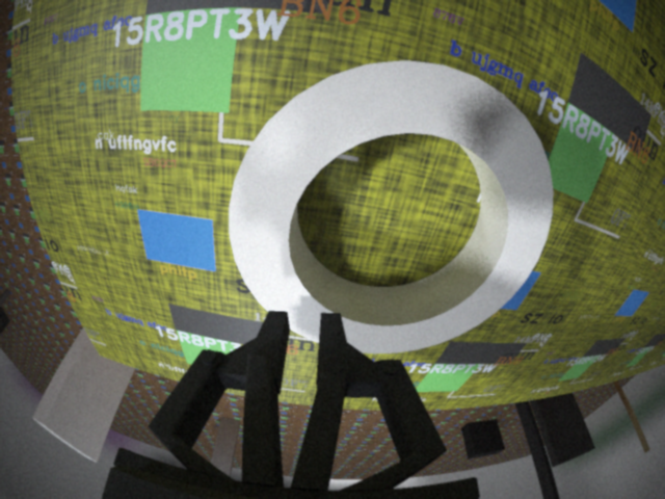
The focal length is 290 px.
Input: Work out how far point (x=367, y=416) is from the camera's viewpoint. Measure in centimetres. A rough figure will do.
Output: 188
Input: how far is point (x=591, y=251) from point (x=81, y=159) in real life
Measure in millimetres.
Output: 270
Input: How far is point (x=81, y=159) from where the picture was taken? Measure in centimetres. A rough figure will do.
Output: 10
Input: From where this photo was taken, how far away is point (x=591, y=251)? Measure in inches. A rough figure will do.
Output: 5
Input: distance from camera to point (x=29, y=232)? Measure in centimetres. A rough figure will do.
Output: 101
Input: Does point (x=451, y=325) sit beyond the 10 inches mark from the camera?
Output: no
